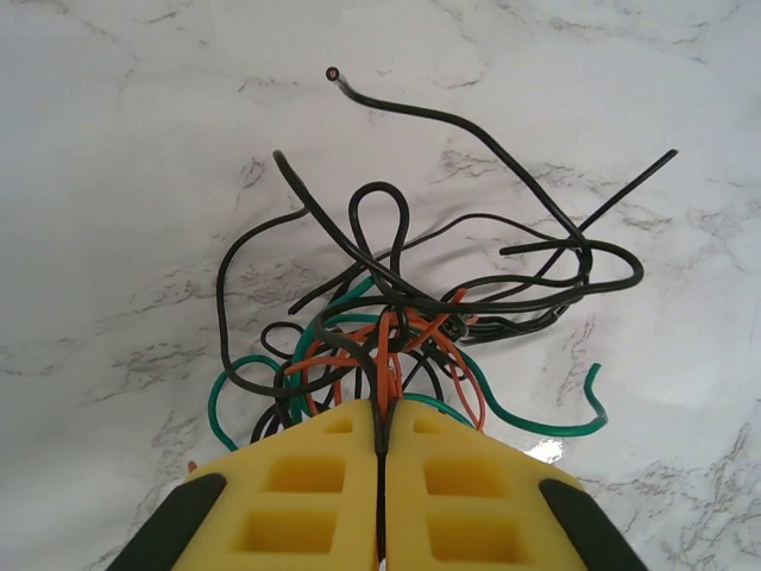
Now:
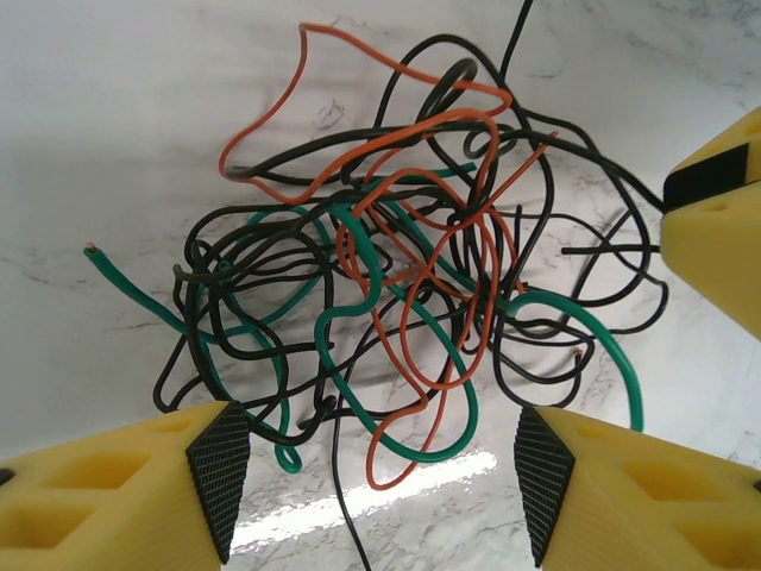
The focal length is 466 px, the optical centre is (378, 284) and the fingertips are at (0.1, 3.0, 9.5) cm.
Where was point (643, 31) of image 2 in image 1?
[570, 13]
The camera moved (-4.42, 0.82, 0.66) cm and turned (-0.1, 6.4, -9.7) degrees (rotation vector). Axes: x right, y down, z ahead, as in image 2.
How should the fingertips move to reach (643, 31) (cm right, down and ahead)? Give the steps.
Same point in image 1: (570, 13)
Lens distortion: small
Corrected for the turn = (570, 13) rotated by (0.1, -6.4, 9.7) degrees = (552, 54)
Disparity in x = 552 − 643 = -91 px
Pixels from centre = 552 − 378 = 174 px
Depth = (focal length × move right − pixels from centre × move ahead) / disparity = (466 × (-4.42) − 174 × 0.66) / (-91) = (-2059.72 − 114.84) / (-91) = -2174.56 / (-91) = 23.9 cm
Right of the camera ≈ 13.8 cm
Down from the camera ≈ -13.1 cm
Offset = (right, down, depth) − fingertips = (13.8, -13.1, 23.9) − (0.1, 3.0, 9.5) = (13.7, -16.1, 14.4) cm
Between the fingers? no
